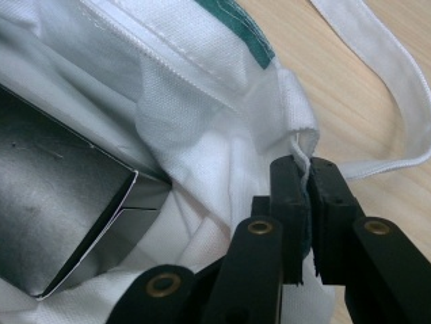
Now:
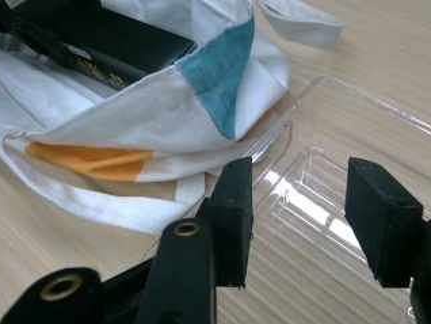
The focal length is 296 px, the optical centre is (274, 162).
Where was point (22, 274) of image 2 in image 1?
out of view
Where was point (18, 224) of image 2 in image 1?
out of view
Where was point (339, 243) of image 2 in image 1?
out of view
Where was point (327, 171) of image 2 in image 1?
out of view
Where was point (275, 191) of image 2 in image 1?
out of view
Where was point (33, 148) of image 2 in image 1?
out of view
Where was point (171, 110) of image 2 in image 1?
out of view
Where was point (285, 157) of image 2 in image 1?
out of view
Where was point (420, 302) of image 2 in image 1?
on the gripper
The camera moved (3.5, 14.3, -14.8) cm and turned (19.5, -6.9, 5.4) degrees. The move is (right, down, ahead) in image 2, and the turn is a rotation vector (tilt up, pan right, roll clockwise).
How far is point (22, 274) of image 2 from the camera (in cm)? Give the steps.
Match in image 1: out of view, so can't triangulate
Depth ≈ 20.0 cm
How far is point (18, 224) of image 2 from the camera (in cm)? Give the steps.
Match in image 1: out of view, so can't triangulate
Depth ≈ 22.0 cm
